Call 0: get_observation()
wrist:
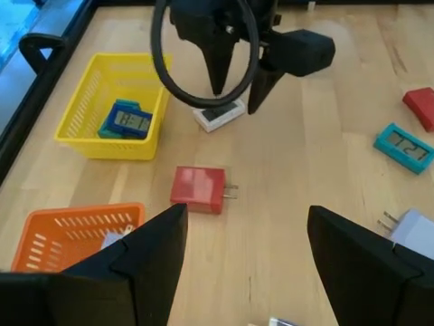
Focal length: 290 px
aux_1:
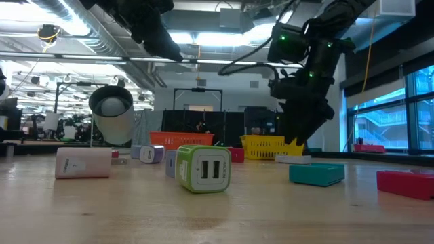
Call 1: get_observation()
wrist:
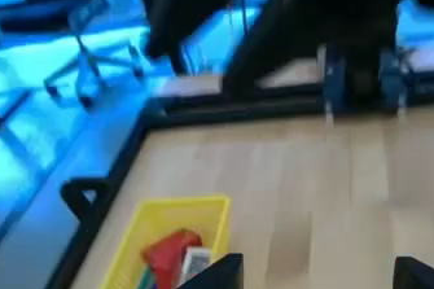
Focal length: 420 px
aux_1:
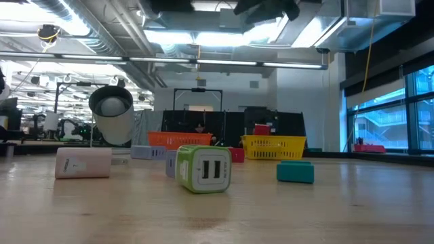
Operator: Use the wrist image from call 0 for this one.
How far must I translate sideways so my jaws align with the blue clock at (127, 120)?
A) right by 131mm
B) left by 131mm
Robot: B)
